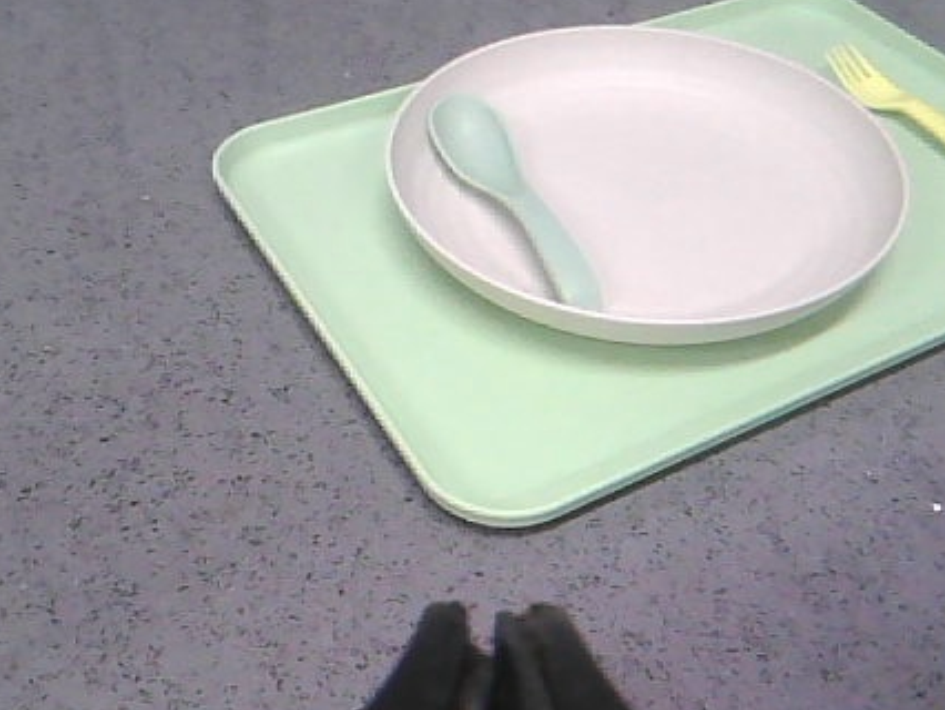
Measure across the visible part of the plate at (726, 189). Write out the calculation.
Physical span ≈ 21.8 cm
Edges: (391, 185), (906, 185)
Span in pixels = 906 - 391 = 515 px
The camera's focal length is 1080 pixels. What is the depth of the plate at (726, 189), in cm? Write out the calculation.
Depth = focal length · physical span / span in pixels = 1080 · 21.8 / 515 = 45.7 cm
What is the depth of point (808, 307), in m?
0.412
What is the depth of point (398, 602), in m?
0.349
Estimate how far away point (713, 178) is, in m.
0.506
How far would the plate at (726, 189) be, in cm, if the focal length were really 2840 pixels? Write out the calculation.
Depth = focal length · physical span / span in pixels = 2840 · 21.8 / 515 = 120.2 cm
